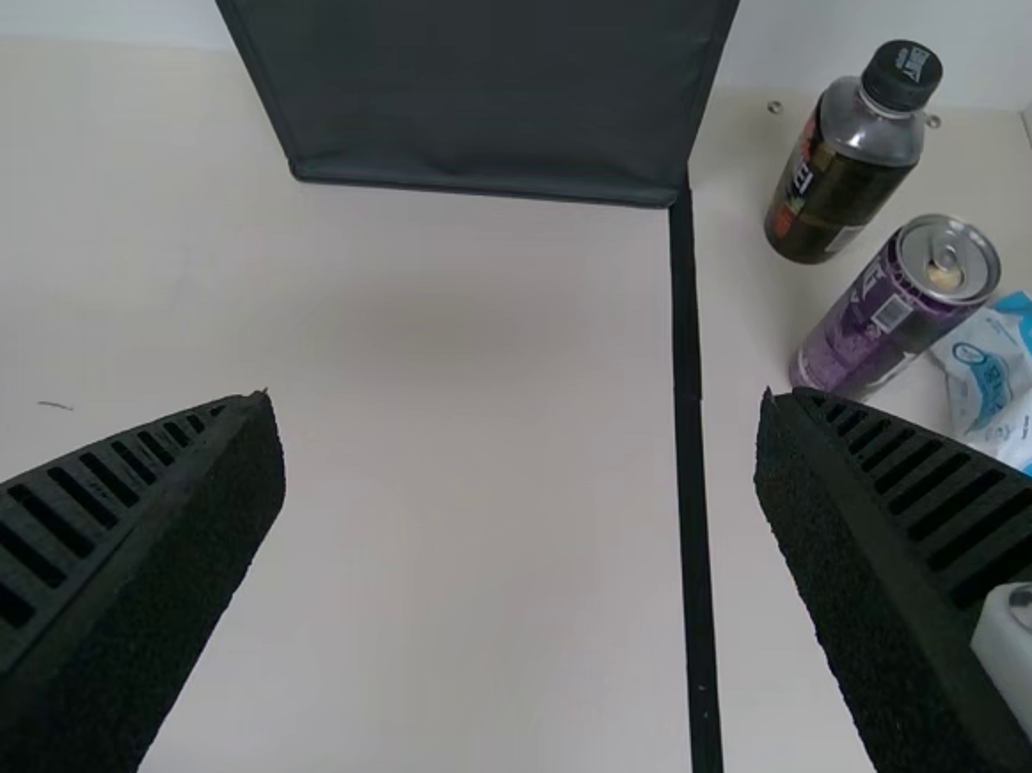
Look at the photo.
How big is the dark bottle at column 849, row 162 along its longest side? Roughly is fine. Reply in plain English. The object referred to as the dark bottle at column 849, row 162 is roughly 163 millimeters long.
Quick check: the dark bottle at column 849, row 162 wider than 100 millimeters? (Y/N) N
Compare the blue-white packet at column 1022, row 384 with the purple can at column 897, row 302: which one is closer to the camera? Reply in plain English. Measured from the camera, the closer of the blue-white packet at column 1022, row 384 and the purple can at column 897, row 302 is the purple can.
